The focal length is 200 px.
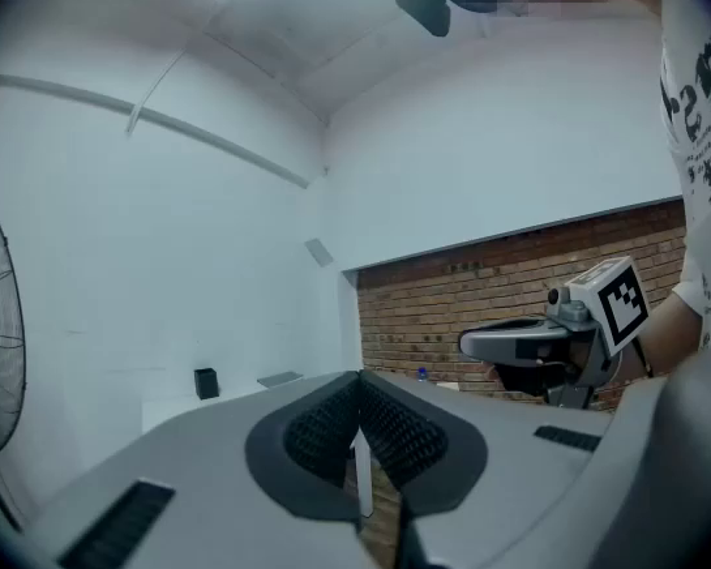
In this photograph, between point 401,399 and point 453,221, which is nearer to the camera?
point 401,399

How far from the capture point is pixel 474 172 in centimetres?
103.6

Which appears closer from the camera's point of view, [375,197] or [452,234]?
[452,234]

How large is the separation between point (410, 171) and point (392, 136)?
0.423 metres

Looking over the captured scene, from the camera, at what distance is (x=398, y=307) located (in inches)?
55.95

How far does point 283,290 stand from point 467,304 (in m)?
1.220

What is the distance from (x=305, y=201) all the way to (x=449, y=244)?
3.885ft

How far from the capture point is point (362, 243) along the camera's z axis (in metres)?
1.430

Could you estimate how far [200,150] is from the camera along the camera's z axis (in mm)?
876

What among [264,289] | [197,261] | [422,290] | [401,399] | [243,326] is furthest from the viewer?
[422,290]

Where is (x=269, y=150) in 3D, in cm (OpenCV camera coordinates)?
(-65.1, -99.6, 123.3)

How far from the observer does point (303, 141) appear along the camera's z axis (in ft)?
5.001

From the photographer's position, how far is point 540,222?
83.4 centimetres

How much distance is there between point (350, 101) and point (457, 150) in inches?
53.74

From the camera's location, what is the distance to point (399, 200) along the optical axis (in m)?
1.299

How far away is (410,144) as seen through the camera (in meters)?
1.272

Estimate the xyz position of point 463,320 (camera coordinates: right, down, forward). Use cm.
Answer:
(69.6, 23.6, 116.5)

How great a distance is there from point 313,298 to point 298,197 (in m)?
0.832

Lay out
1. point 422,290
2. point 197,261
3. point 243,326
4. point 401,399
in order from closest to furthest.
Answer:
point 401,399 < point 197,261 < point 243,326 < point 422,290

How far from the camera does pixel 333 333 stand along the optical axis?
147.5 cm

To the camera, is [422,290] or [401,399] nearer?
[401,399]

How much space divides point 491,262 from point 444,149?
2.784 ft

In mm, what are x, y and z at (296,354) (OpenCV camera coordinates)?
(-405, 484, 1299)
